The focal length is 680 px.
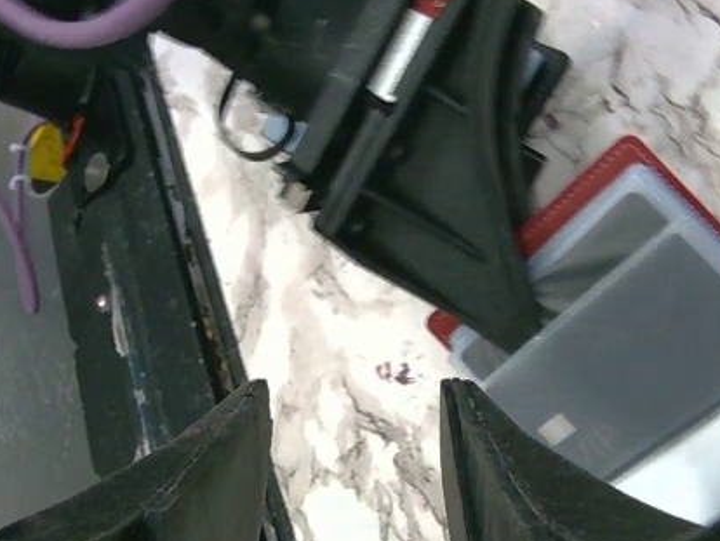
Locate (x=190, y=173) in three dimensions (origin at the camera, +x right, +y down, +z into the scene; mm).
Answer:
(-109, -62, 448)

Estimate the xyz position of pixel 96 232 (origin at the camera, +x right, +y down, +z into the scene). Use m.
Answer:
(-0.192, -0.027, 0.505)

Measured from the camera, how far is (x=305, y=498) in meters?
0.33

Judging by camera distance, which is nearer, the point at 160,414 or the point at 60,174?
the point at 160,414

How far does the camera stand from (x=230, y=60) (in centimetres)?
25.4

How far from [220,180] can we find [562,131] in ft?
0.73

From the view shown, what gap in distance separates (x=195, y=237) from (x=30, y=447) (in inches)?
8.78

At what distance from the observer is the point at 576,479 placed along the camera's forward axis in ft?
0.28

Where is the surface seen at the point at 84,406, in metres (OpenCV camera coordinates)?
(-0.191, 0.094, 0.473)

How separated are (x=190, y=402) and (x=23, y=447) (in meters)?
0.20

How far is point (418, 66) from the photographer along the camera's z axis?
21.4 cm

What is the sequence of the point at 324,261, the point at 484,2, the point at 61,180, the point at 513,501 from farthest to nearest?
the point at 61,180
the point at 324,261
the point at 484,2
the point at 513,501

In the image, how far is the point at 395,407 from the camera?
307 mm

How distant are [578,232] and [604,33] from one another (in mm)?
102

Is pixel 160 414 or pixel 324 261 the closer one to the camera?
pixel 324 261

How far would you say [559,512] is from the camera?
7.5cm

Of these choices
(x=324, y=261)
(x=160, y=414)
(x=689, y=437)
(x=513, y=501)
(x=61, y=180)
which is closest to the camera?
(x=513, y=501)

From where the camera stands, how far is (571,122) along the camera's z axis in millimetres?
279

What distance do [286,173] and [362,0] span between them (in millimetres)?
63

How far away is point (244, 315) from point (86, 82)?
26.3 centimetres

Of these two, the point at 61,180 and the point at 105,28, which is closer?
the point at 105,28

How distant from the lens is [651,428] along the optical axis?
0.740 feet

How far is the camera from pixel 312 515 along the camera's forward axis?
327 millimetres
